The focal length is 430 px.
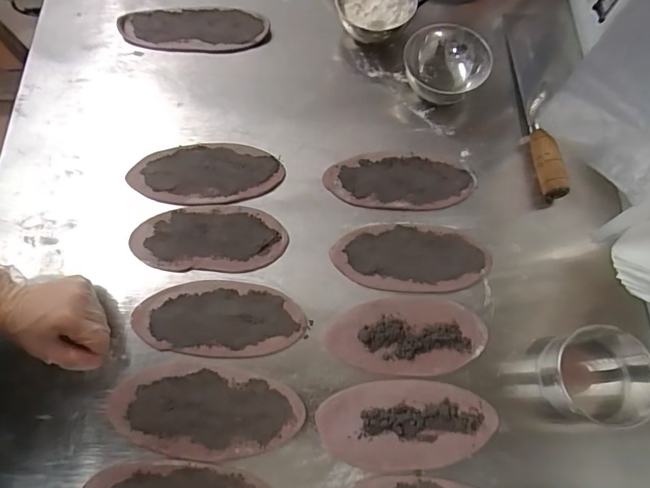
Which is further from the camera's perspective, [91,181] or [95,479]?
[91,181]

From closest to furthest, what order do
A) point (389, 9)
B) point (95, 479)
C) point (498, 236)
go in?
point (95, 479) → point (498, 236) → point (389, 9)

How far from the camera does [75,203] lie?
54.2 centimetres

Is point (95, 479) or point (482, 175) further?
point (482, 175)

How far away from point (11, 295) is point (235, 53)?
41.9 cm

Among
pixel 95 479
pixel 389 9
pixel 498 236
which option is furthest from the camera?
pixel 389 9

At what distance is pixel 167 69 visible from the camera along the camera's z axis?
2.005ft

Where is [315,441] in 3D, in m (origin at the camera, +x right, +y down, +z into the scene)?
(-0.010, 0.207, 0.453)

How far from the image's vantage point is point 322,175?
55.6 cm

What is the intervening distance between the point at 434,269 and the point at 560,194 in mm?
186

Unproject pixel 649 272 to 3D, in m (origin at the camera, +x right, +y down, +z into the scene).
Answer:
(0.321, 0.029, 0.427)

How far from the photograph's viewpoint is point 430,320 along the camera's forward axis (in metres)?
0.491

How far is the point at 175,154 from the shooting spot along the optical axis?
0.561 metres

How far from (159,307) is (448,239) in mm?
350

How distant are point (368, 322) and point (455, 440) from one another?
0.494ft

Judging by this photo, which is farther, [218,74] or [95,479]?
[218,74]

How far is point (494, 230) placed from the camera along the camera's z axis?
532 millimetres

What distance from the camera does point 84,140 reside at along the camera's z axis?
571 millimetres

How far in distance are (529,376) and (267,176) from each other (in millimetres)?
404

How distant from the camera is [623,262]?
45.9 centimetres

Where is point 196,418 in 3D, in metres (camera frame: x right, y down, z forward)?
(-0.137, 0.185, 0.458)

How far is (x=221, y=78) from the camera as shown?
60.6 centimetres

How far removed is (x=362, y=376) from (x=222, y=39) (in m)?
0.501
